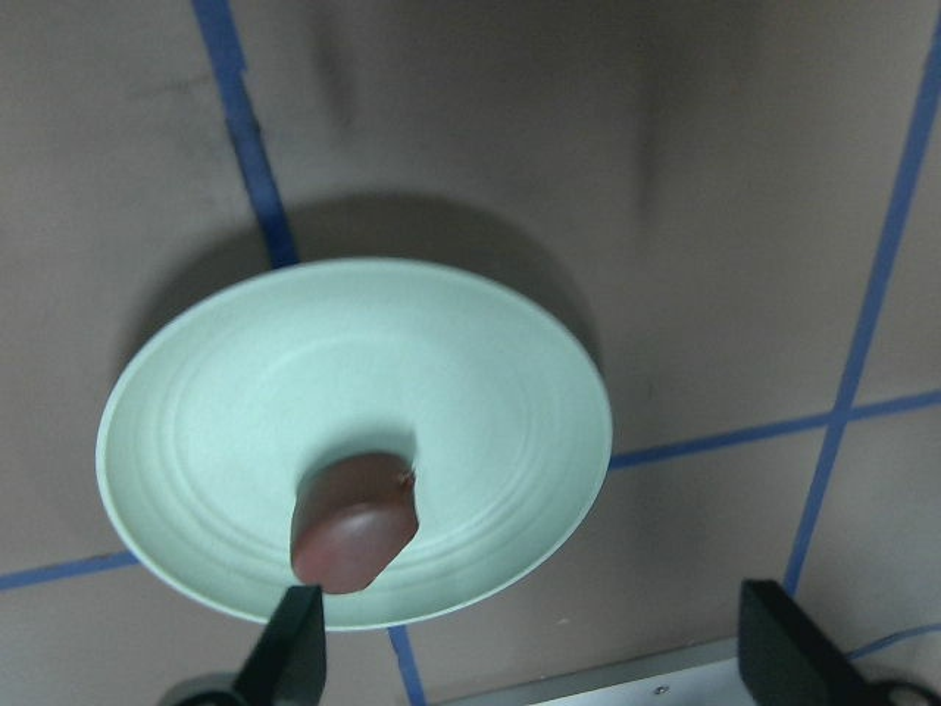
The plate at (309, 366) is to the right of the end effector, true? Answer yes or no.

No.

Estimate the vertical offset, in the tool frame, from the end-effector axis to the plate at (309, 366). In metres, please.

up 0.042

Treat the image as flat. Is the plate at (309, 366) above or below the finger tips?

Above.

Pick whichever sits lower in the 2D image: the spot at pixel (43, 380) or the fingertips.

The fingertips.

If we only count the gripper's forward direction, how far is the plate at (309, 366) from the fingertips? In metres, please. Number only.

0.105

